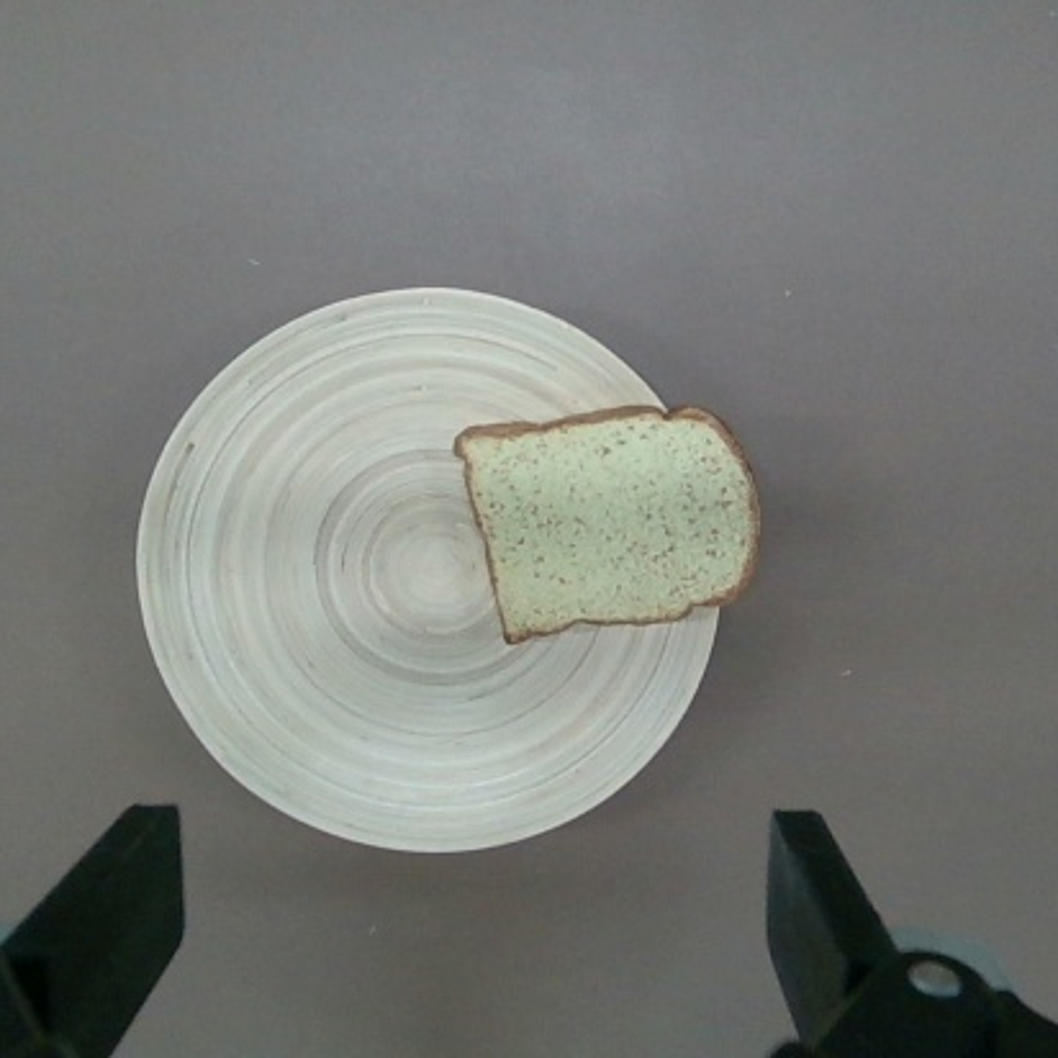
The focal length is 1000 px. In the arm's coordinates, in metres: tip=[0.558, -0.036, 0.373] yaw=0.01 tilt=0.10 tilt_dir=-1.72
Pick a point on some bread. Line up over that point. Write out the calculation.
Bread: pixel (617, 517)
Going straight down, the gripper lands at: (531, 453)
Offset right in the picture: about 0.043 m
Offset up in the picture: about -0.031 m
Picture right, in the arm's axes = (cos(yaw), sin(yaw)) = (cos(0.01), sin(0.01)) = (1.000, 0.010)
Picture up, in the arm's axes = (-sin(yaw), cos(yaw)) = (-0.010, 1.000)
Move = offset right * picture right + offset up * picture up = 0.043 * (1.000, 0.010) + (-0.031) * (-0.010, 1.000) = (0.043, -0.031) m
Target = tip + move = (0.558, -0.036) + (0.043, -0.031) = (0.601, -0.067) m
Length of the move = sqrt(0.043^2 + (-0.031)^2) = 0.053 m
Already lined up (within 0.02 m)? 0.053 >= 0.02, so no
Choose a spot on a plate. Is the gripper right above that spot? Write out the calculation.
Plate: pixel (337, 661)
Going straight down, the gripper lands at: (531, 453)
Offset right in the picture: about -0.108 m
Offset up in the picture: about -0.118 m
Picture right, in the arm's axes = (cos(yaw), sin(yaw)) = (cos(0.01), sin(0.01)) = (1.000, 0.010)
Picture up, in the arm's axes = (-sin(yaw), cos(yaw)) = (-0.010, 1.000)
Move = offset right * picture right + offset up * picture up = -0.108 * (1.000, 0.010) + (-0.118) * (-0.010, 1.000) = (-0.107, -0.119) m
Target = tip + move = (0.558, -0.036) + (-0.107, -0.119) = (0.451, -0.155) m
Length of the move = sqrt((-0.107)^2 + (-0.119)^2) = 0.160 m
Lined up (within 0.02 m)? 0.160 >= 0.02, so no
